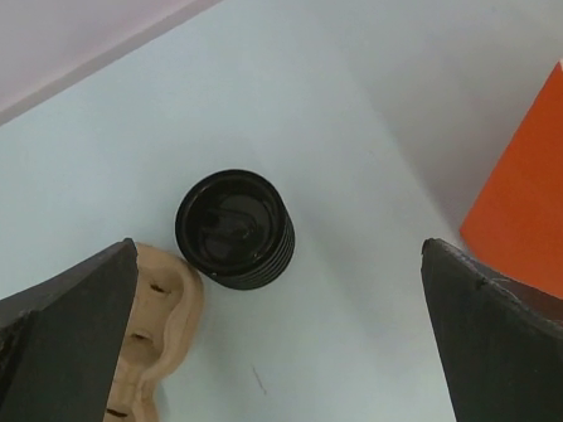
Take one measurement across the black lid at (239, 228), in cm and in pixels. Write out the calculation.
True size: about 8.5 cm
Endpoints: (185, 256), (283, 207)
Size in pixels = sqrt((283 - 185)^2 + (256 - 207)^2) = 110 px
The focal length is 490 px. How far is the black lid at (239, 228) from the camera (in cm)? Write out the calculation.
Depth = focal length * true size / size in pixels = 490 * 8.5 / 110 = 37.9 cm
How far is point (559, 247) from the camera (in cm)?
25.8
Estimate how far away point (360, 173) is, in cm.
45.7
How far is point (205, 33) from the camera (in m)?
0.54
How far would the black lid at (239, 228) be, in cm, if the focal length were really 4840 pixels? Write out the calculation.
Depth = focal length * true size / size in pixels = 4840 * 8.5 / 110 = 374.0 cm
